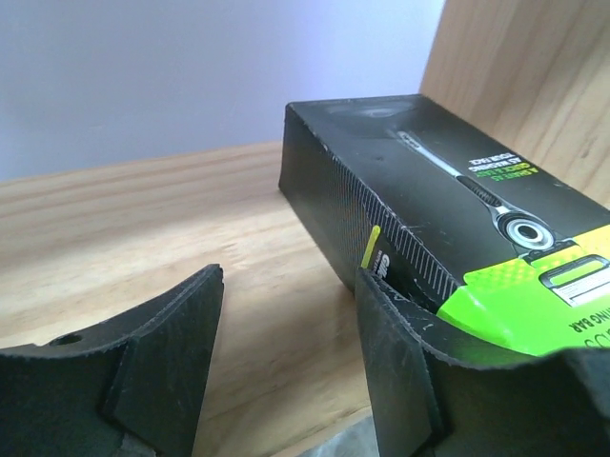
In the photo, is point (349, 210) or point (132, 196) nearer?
point (349, 210)

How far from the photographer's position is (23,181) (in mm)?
214

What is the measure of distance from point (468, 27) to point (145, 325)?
30.0 centimetres

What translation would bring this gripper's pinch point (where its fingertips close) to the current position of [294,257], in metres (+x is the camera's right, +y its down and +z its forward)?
(0.001, -0.004, 0.039)

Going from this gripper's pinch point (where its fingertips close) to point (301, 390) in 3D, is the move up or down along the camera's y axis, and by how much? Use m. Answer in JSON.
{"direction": "down", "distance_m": 0.041}

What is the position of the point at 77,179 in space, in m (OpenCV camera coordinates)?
(-0.135, -0.031, 0.221)

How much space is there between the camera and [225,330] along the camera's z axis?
0.501 ft

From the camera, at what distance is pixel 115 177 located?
0.739ft

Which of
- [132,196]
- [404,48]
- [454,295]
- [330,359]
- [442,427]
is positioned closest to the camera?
[442,427]

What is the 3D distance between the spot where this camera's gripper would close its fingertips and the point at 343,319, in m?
0.034

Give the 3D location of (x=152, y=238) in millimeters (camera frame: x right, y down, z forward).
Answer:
(-76, 4, 189)

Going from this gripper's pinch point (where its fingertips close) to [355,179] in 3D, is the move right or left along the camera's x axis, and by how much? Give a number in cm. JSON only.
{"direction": "right", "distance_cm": 2.7}

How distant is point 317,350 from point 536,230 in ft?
0.310

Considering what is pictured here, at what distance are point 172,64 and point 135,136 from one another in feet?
0.223

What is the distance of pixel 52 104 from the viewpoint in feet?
0.879

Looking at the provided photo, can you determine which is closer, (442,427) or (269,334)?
(442,427)

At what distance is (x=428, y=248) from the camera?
0.123 metres

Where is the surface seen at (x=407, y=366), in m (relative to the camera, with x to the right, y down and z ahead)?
(0.021, 0.028, 0.077)

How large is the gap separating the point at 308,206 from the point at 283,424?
0.107 metres

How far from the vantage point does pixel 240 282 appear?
17.3cm

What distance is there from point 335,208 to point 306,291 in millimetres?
41

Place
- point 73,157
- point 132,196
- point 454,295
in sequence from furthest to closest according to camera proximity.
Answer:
point 73,157
point 132,196
point 454,295

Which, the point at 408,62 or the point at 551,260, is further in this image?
the point at 408,62

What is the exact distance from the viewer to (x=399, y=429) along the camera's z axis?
8.3 centimetres

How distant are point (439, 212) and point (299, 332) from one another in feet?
0.242

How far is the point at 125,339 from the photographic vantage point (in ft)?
0.245

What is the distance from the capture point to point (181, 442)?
0.103m
